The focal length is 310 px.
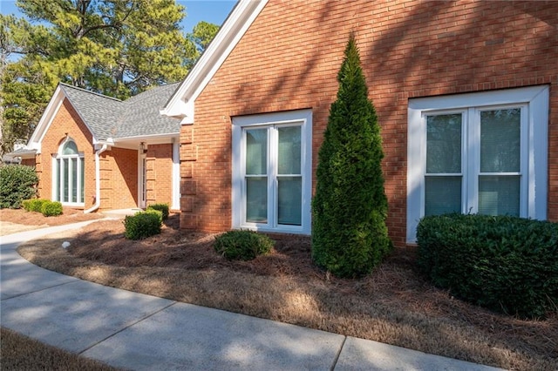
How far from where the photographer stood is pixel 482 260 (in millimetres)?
3525

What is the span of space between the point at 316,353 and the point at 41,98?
2474cm

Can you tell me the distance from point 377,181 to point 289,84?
291 cm

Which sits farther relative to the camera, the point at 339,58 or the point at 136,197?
the point at 136,197

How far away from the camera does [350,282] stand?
445 centimetres

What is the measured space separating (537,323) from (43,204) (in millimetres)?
15349

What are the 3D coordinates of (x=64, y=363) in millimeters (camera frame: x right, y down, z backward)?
(-1877, 1557, -2705)

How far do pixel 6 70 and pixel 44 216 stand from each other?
47.5 feet

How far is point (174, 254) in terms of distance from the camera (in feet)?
19.3

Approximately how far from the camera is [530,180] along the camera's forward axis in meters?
4.76

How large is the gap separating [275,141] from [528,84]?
4.38 metres

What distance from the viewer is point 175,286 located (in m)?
4.46

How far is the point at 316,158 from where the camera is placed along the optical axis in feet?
20.2

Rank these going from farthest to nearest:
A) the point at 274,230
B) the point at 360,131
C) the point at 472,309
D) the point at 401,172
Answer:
the point at 274,230, the point at 401,172, the point at 360,131, the point at 472,309

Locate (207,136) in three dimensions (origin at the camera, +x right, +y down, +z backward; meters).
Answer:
(-1.69, -1.16, -7.28)

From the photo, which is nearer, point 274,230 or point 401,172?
point 401,172

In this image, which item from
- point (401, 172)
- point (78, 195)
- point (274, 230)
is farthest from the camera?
point (78, 195)

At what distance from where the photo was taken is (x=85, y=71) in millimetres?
23656

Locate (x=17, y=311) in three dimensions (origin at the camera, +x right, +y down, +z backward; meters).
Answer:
(-3.24, 1.56, -3.85)

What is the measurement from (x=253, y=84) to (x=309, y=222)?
10.5 ft

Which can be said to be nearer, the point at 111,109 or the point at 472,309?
the point at 472,309

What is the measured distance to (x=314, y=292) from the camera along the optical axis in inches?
161

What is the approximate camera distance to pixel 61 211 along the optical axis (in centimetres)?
1263
